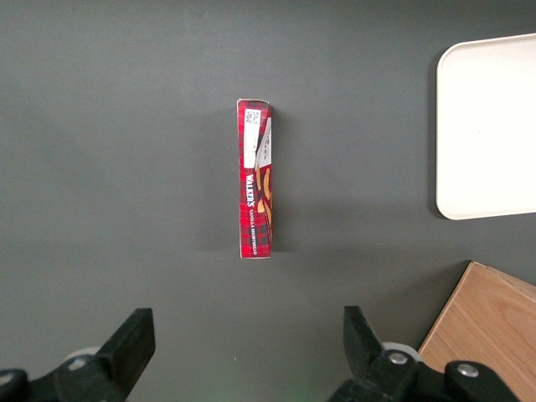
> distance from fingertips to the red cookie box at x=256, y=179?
around 27.9 cm
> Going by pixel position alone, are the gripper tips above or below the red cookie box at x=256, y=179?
below
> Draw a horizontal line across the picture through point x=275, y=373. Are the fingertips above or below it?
above
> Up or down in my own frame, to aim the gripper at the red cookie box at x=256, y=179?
up
